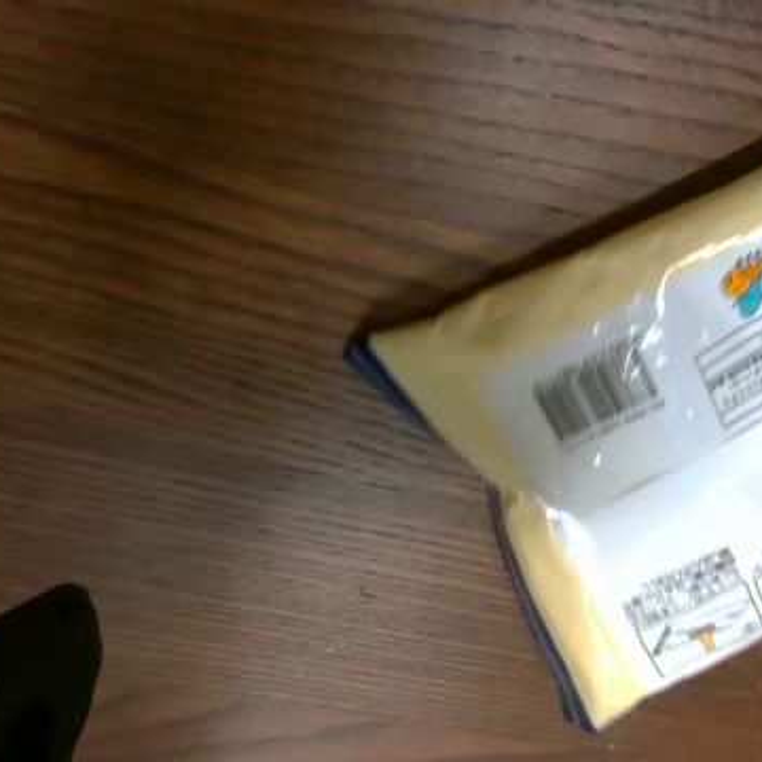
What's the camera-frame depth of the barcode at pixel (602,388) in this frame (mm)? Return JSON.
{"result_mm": 162}
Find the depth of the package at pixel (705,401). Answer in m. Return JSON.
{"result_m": 0.17}
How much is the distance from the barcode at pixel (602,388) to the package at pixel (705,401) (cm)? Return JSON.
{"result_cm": 3}
